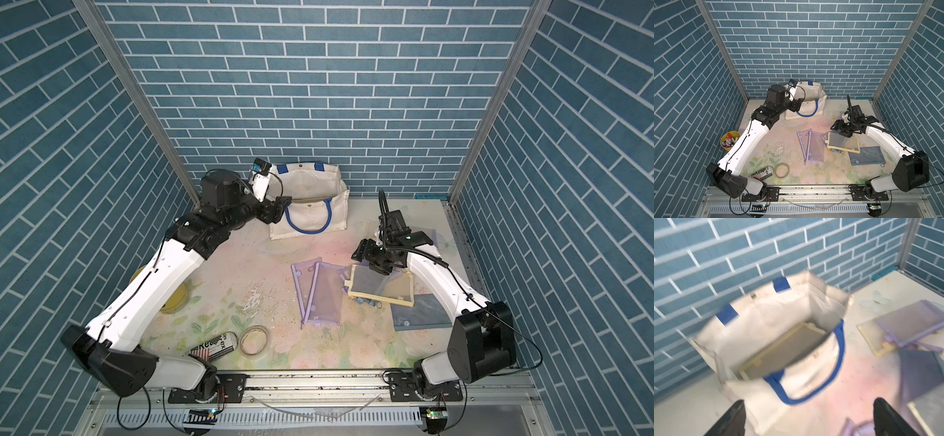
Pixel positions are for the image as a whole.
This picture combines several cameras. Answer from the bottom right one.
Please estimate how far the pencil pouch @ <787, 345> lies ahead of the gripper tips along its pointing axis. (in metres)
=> 0.33 metres
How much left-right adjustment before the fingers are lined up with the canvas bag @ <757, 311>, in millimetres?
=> left 138 millimetres
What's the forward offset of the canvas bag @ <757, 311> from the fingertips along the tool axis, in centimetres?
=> 32 centimetres
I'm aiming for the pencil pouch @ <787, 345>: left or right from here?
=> left
